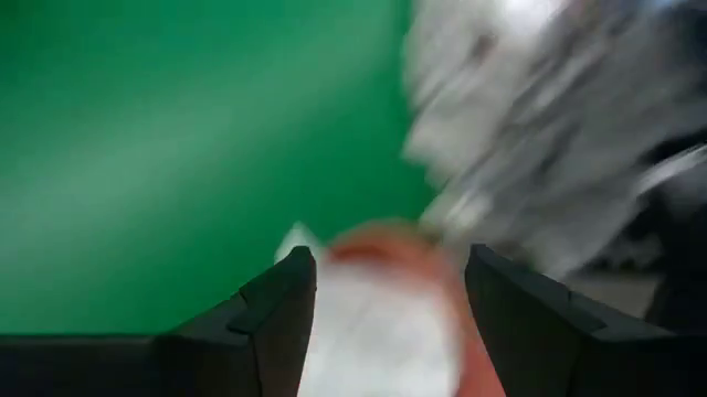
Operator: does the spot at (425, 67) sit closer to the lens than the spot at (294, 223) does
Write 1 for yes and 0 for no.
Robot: 0
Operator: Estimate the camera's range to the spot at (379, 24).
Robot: 39.1 cm
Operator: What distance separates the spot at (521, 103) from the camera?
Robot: 36.7 cm
